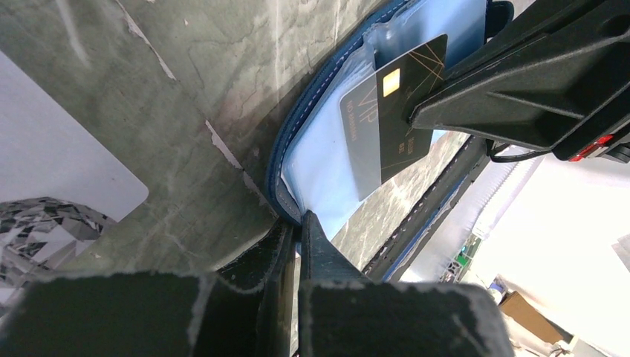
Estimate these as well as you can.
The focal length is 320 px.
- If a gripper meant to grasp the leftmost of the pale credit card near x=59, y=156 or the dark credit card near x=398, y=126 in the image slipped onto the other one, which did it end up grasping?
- the dark credit card
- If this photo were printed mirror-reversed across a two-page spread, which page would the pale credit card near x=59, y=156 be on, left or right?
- right
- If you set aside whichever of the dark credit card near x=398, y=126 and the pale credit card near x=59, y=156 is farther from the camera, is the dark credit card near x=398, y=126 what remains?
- no
